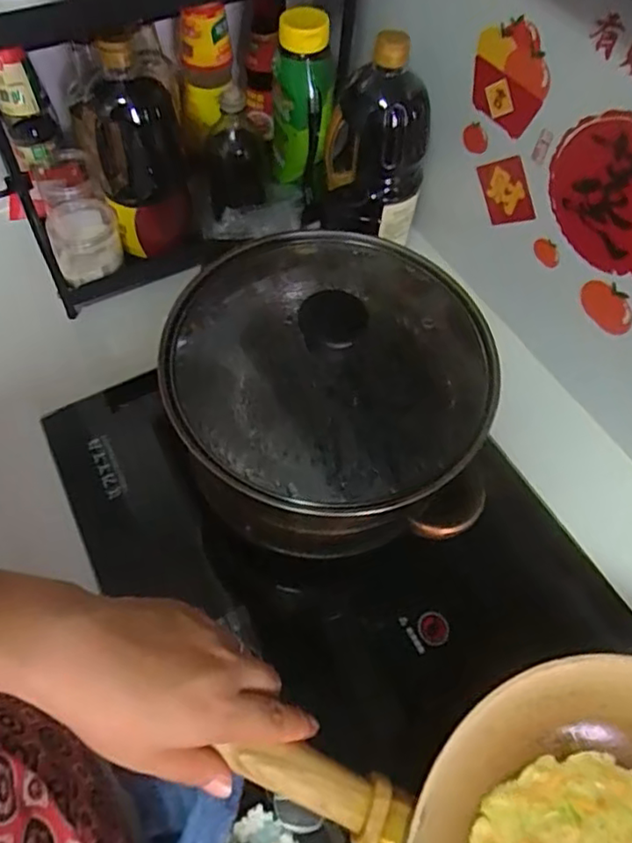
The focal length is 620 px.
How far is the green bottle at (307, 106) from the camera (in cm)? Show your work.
Endpoints: (301, 5), (301, 185)
True span ≈ 20.7 cm
Span in pixels = 185 - 5 = 180 px
Depth = focal length × true span / span in pixels = 620 × 20.7 / 180 = 71.3 cm
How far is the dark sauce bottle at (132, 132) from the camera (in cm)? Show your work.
Endpoints: (94, 41), (180, 243)
True span ≈ 23.6 cm
Span in pixels = √((180 - 94)² + (243 - 41)²) = 220 px
Depth = focal length × true span / span in pixels = 620 × 23.6 / 220 = 66.5 cm
